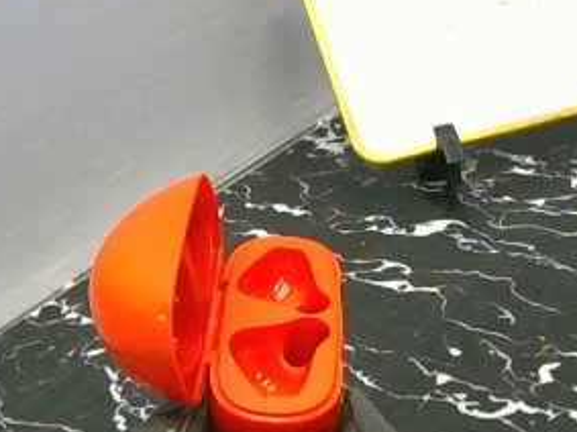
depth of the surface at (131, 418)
16.2 inches

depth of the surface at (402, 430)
14.5 inches

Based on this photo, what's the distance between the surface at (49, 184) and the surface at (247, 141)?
7.0 inches

